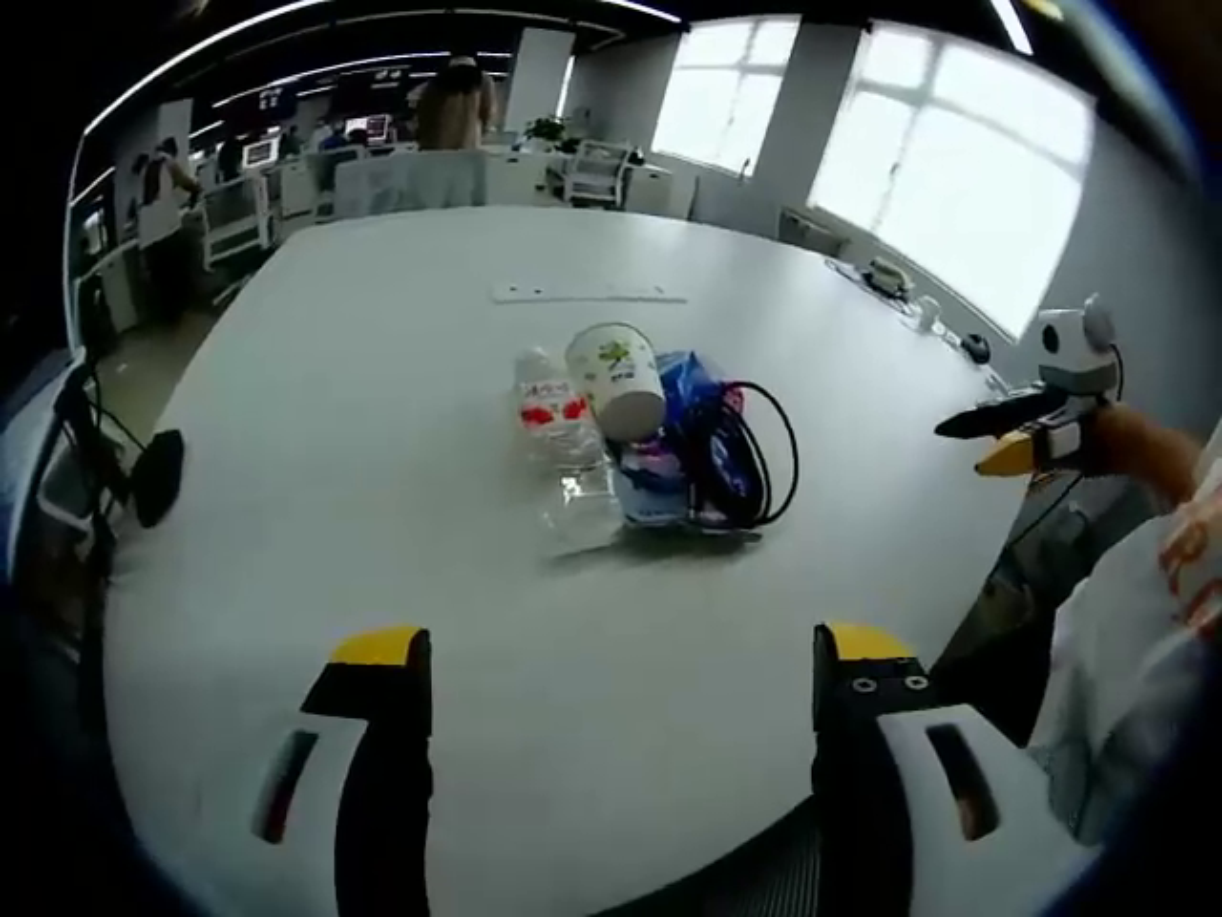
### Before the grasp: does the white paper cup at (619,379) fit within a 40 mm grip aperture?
No.

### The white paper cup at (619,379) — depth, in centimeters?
Around 28 cm.

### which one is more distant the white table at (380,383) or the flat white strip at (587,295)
The flat white strip.

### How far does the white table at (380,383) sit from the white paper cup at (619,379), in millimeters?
Around 229 mm.

